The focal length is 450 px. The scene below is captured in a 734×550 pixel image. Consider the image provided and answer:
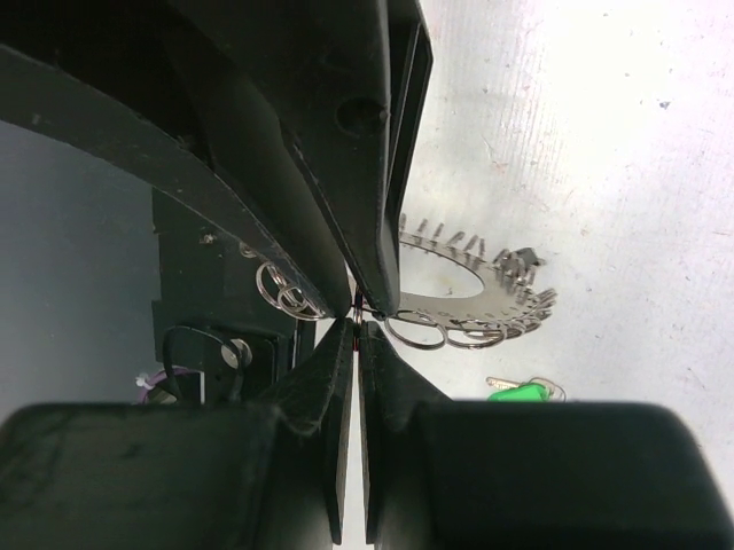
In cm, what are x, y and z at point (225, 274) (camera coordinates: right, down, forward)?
(-12.3, 0.1, 39.7)

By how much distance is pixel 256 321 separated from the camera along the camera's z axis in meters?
0.404

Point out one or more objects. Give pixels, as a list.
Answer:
- keyring (465, 293)

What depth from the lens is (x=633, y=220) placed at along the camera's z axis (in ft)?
1.026

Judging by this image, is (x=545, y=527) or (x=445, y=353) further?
(x=445, y=353)

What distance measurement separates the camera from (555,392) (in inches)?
14.19

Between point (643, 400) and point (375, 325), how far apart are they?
1.021ft

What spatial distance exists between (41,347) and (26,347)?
0.021 metres

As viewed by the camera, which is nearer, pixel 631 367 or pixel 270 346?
pixel 631 367

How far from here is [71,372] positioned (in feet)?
1.560

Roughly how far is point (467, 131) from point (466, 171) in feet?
0.092

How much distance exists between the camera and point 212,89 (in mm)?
81

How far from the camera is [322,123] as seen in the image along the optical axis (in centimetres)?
7.2

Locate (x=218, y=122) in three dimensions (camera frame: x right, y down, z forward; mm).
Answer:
(-27, -28, 83)

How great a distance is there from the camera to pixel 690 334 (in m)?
0.325

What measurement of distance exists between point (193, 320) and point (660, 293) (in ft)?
1.265

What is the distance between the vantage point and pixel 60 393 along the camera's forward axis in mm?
488

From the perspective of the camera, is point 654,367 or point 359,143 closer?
point 359,143
